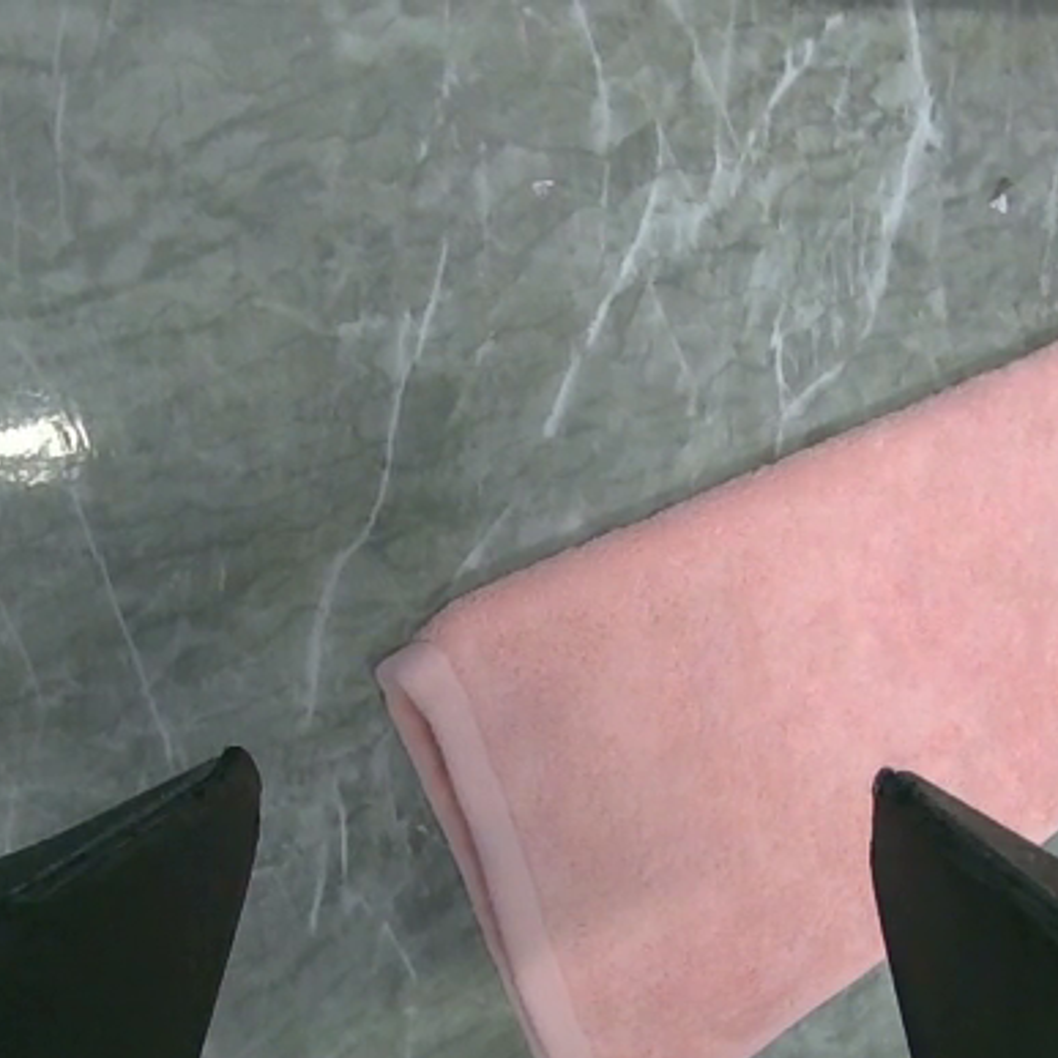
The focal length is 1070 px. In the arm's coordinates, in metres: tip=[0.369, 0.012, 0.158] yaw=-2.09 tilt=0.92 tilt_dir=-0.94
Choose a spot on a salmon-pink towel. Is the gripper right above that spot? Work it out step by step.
Salmon-pink towel: at (1004, 586)
Spot straight below the gripper: (320, 693)
Gap right in the picture ≈ 0.237 m
Gap up in the picture ≈ 0.029 m
Picture right, in the arm's axes = (cos(yaw), sin(yaw)) = (cos(-2.09), sin(-2.09)) = (-0.496, -0.868)
Picture up, in the arm's axes = (-sin(yaw), cos(yaw)) = (0.868, -0.496)
Move = gap right · picture right + gap up · picture up = 0.237 · (-0.496, -0.868) + 0.029 · (0.868, -0.496) = (-0.092, -0.220) m
New position = tip + move = (0.369, 0.012) + (-0.092, -0.220) = (0.277, -0.208) m
Distance to move = √((-0.092)² + (-0.220)²) = 0.238 m
Lined up (within 0.02 m)? 0.238 ≥ 0.02, so no
